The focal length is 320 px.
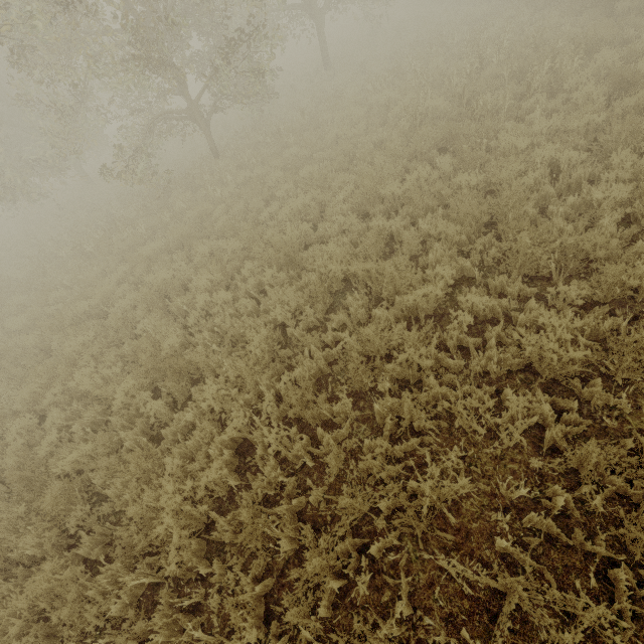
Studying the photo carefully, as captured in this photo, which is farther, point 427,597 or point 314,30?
point 314,30

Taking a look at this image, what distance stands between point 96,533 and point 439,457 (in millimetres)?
4483

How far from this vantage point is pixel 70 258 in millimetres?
11906

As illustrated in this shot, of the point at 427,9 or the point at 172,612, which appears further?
the point at 427,9

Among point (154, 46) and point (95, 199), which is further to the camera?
point (95, 199)

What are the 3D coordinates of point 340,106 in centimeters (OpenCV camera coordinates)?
(68, -784, 1170)

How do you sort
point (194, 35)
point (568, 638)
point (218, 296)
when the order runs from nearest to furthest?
point (568, 638), point (218, 296), point (194, 35)

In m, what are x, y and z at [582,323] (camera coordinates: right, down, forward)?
(2.97, 0.02, 3.68)

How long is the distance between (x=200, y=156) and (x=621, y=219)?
13.5 meters

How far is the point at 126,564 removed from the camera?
3.84 metres

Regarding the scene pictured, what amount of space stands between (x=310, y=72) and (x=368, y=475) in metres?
21.7

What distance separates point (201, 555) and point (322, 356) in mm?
2828

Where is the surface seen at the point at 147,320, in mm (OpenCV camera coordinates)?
(-3653, -32, 6738)

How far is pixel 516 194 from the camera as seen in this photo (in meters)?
5.33

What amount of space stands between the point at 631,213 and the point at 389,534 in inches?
210

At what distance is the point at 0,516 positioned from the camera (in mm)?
4508

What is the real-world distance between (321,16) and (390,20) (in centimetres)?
656

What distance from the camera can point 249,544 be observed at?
11.6 feet

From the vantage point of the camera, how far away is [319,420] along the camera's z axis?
4.41 m

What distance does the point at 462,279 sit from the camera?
16.9ft

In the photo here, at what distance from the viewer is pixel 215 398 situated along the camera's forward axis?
4723 mm

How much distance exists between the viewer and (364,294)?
548 cm

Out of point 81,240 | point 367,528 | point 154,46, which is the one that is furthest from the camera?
point 81,240
